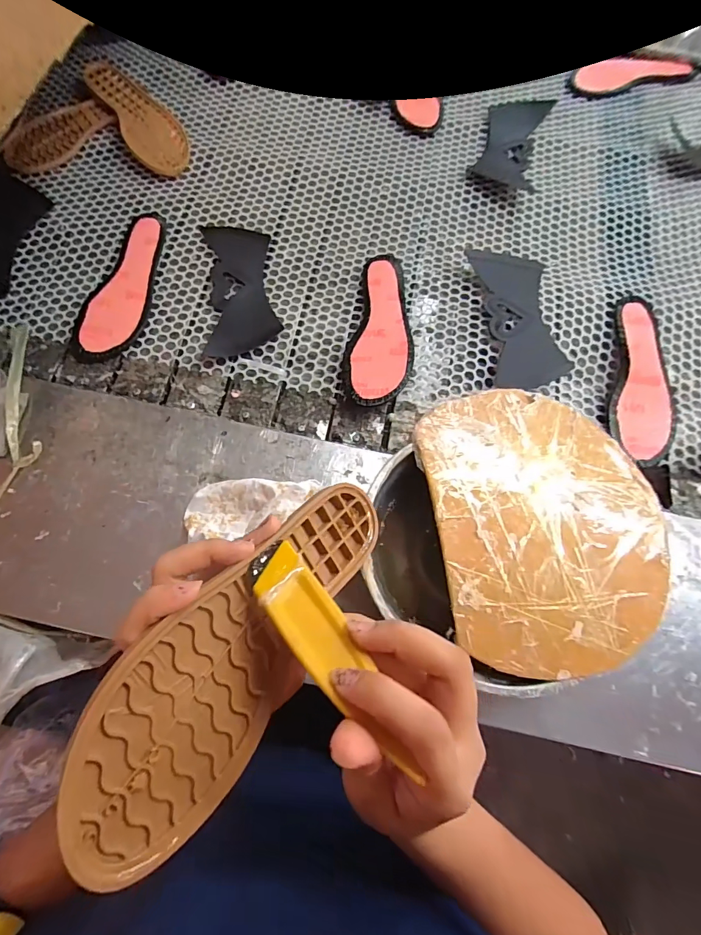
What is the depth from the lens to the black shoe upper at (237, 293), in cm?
53.9
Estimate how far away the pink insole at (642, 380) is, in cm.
50.2
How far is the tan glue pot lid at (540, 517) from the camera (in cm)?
35.3
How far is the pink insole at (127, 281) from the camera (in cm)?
52.7
